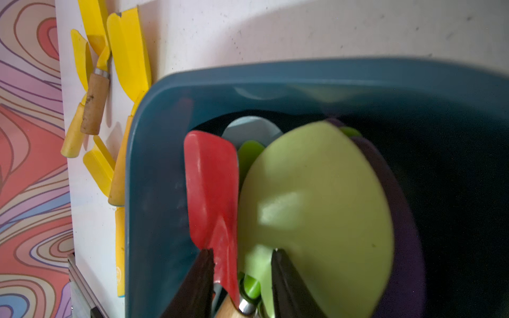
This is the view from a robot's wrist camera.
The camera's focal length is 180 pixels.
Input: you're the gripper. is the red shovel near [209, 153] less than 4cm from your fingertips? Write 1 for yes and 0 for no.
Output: 0
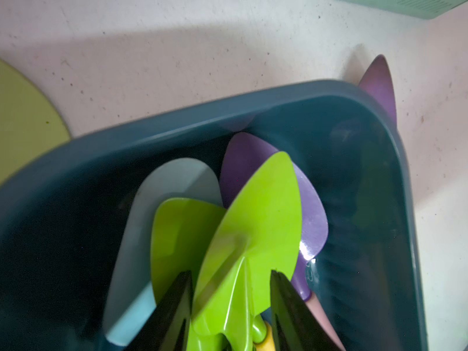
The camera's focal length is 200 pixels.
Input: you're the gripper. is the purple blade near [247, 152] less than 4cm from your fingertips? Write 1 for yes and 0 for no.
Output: 0
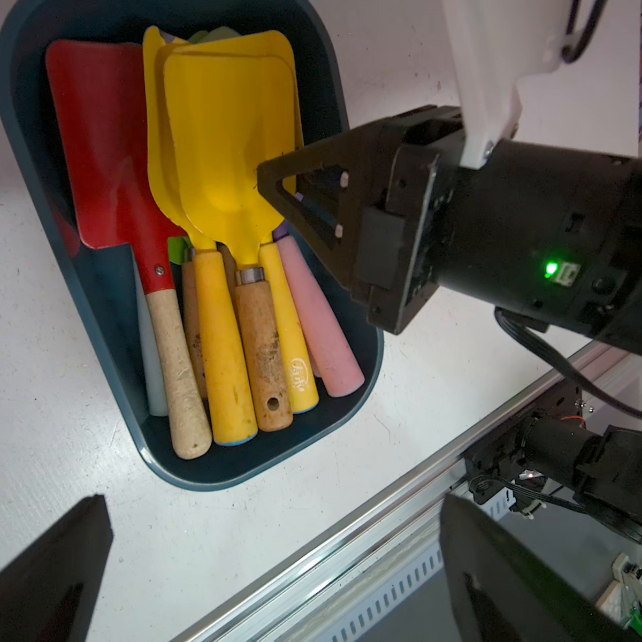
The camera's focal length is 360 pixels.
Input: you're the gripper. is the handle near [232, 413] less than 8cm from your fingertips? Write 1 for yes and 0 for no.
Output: 0
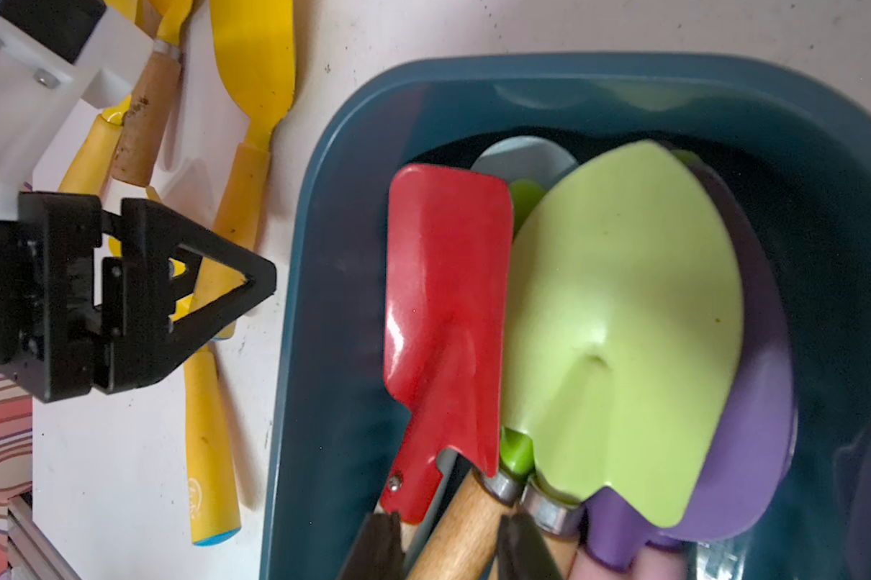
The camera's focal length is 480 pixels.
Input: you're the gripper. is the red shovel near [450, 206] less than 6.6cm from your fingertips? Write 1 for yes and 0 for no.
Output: 0
